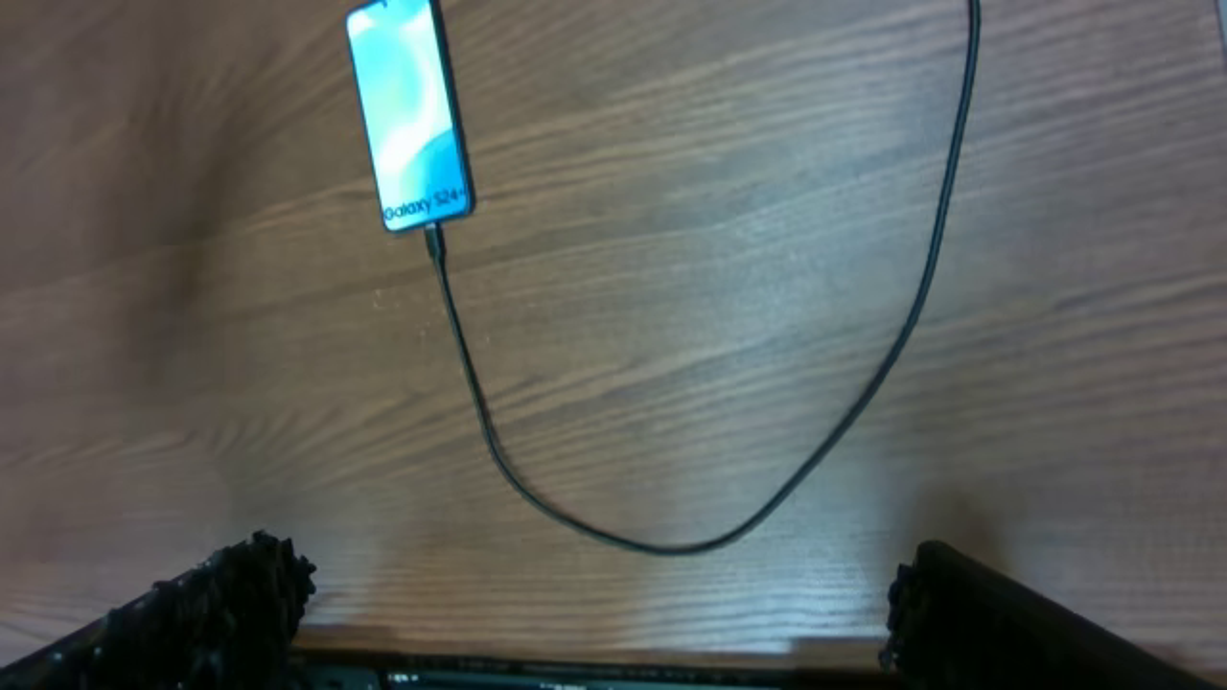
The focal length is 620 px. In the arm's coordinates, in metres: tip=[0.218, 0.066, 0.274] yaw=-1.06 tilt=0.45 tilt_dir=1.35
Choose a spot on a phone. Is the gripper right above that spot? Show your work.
Phone: pixel (397, 45)
Going straight down, the gripper lands at: (777, 341)
Error right in the picture ≈ -0.259 m
Error up in the picture ≈ 0.193 m
Picture right, in the arm's axes = (cos(yaw), sin(yaw)) = (cos(-1.06), sin(-1.06)) = (0.489, -0.872)
Picture up, in the arm's axes = (-sin(yaw), cos(yaw)) = (0.872, 0.489)
Move = error right × picture right + error up × picture up = -0.259 × (0.489, -0.872) + 0.193 × (0.872, 0.489) = (0.042, 0.320) m
Target = tip + move = (0.218, 0.066) + (0.042, 0.320) = (0.260, 0.386) m
Length of the move = √(0.042² + 0.320²) = 0.323 m
Lined up (within 0.02 m)? 0.323 ≥ 0.02, so no
